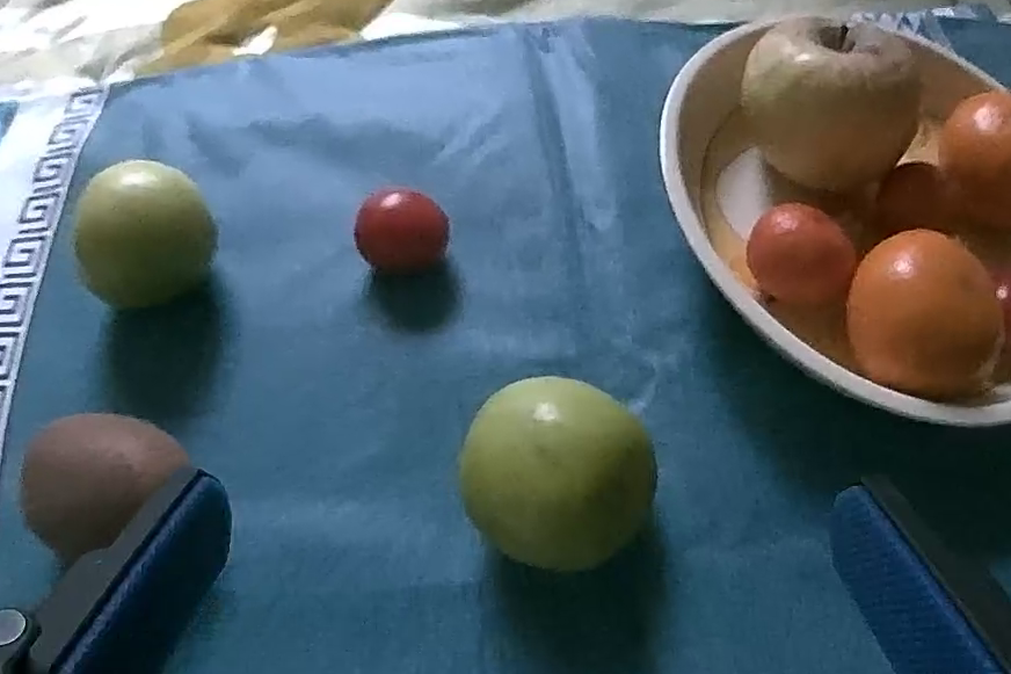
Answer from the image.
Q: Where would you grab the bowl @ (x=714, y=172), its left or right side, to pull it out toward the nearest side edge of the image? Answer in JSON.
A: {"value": "right"}
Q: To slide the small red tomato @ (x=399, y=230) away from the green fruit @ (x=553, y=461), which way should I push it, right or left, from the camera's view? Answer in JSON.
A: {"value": "left"}
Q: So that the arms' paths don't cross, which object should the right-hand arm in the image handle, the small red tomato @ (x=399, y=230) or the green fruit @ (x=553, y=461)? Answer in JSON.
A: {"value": "the green fruit"}
